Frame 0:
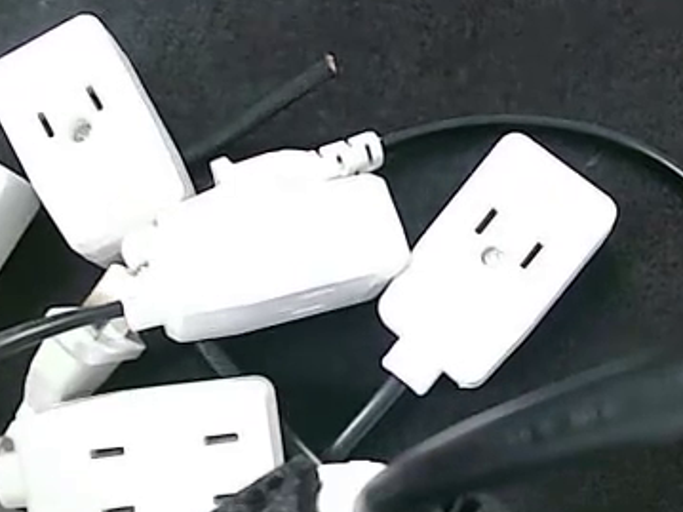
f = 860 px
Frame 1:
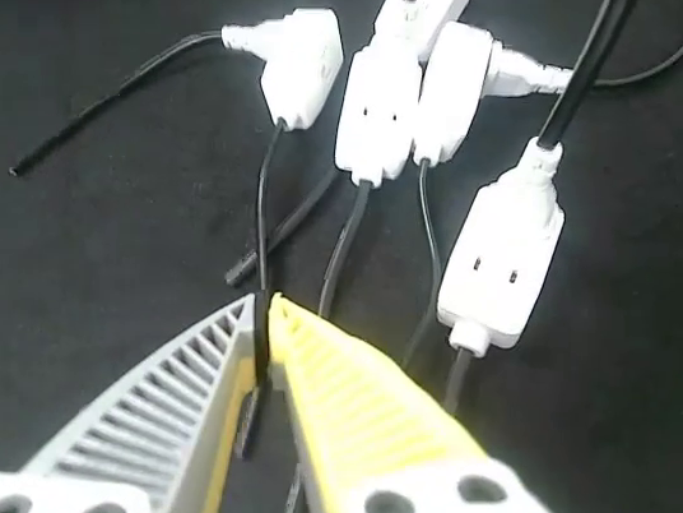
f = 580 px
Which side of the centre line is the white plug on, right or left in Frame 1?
Right.
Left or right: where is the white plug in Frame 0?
Right.
